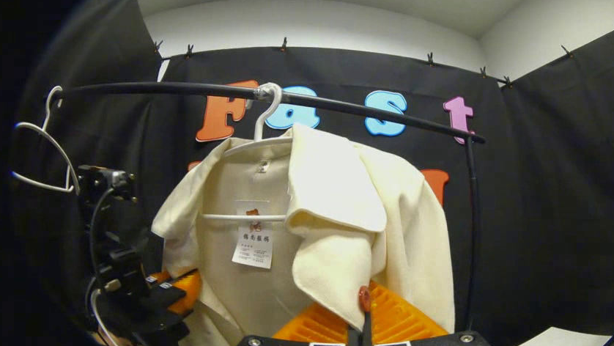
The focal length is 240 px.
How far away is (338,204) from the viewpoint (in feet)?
0.483

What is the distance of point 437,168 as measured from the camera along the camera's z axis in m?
0.983

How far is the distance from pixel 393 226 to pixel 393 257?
0.028 metres

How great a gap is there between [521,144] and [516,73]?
110.3 centimetres

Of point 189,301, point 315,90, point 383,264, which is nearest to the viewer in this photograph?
point 383,264

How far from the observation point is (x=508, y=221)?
0.871 m

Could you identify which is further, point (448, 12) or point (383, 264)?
point (448, 12)

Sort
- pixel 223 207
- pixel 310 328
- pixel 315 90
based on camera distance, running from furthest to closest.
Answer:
pixel 315 90, pixel 223 207, pixel 310 328

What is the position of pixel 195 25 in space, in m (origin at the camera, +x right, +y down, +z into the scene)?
(-1.017, -1.349, 1.421)

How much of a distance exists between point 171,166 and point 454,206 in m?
1.361

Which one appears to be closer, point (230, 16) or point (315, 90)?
point (315, 90)

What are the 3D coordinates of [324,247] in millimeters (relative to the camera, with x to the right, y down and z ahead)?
(9, 48, 129)

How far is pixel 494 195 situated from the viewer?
2.970 ft

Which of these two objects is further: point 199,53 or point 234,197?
point 199,53

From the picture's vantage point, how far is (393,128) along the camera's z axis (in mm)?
999

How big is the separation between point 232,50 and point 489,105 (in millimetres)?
1502

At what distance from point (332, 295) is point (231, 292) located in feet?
0.751

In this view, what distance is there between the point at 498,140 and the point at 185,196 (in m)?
1.403

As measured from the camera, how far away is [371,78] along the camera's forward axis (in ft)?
3.411

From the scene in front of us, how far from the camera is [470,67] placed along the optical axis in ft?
5.614

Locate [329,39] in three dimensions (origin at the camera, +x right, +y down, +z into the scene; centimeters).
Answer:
(12.5, -125.2, 164.9)

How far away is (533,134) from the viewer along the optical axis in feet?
2.717

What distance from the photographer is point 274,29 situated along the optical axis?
5.076ft
